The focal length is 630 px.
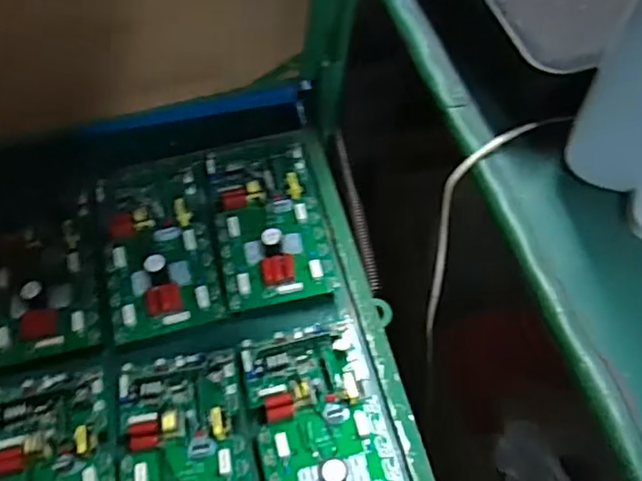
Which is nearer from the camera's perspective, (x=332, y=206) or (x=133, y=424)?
(x=133, y=424)

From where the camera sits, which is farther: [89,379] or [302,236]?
[302,236]

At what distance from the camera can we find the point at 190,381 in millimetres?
637

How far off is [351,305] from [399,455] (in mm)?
171

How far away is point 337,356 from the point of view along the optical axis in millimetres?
654

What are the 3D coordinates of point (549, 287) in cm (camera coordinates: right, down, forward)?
(16.0, 3.3, 44.6)

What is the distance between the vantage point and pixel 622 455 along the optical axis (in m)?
0.389

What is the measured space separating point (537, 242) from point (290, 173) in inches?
13.61

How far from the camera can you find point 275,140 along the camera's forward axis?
819mm

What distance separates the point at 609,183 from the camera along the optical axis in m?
0.479

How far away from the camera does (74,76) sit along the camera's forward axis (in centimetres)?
59.6

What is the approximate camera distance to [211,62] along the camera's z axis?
0.649 meters

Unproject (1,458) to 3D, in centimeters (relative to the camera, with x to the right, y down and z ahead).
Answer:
(-31.0, 21.2, 58.5)

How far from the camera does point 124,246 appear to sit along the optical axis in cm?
71.9

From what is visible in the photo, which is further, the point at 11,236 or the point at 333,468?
the point at 11,236

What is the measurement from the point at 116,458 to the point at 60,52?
0.390m

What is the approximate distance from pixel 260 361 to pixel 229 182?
0.799 feet

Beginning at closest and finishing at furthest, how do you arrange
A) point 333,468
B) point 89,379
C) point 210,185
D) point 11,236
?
point 333,468 → point 89,379 → point 11,236 → point 210,185

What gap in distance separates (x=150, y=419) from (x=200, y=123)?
547mm

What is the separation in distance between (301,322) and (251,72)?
279 mm

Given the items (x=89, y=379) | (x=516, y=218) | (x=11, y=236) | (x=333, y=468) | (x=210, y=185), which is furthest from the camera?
(x=210, y=185)

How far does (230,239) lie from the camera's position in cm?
72.9

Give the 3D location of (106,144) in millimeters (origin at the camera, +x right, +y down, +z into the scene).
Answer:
(-334, -150, 966)
